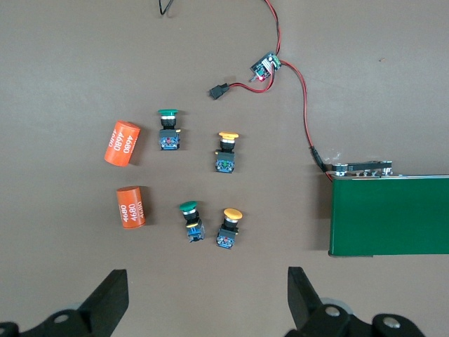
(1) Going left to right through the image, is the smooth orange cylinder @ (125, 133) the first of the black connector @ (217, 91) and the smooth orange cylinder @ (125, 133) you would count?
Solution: yes
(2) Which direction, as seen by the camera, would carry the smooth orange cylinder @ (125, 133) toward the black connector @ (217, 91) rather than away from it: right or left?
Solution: right
